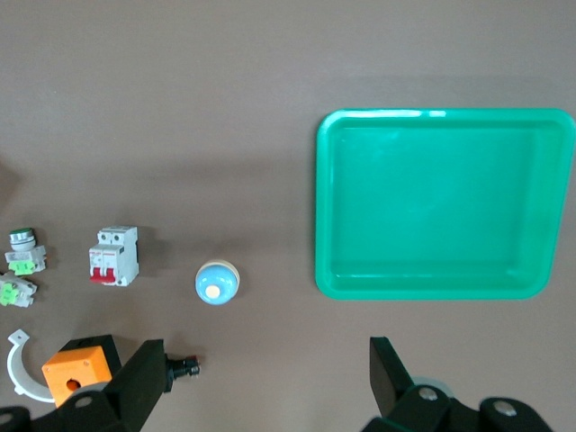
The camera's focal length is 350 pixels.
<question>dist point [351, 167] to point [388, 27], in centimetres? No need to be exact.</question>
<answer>approx. 18 cm</answer>
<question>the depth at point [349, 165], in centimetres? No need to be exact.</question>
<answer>approx. 48 cm</answer>
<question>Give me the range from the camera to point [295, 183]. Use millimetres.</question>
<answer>approx. 491 mm</answer>
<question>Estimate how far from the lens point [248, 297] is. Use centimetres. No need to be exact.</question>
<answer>approx. 53 cm</answer>
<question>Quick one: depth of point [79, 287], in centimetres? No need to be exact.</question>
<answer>approx. 53 cm</answer>
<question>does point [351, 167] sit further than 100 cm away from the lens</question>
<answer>nope</answer>
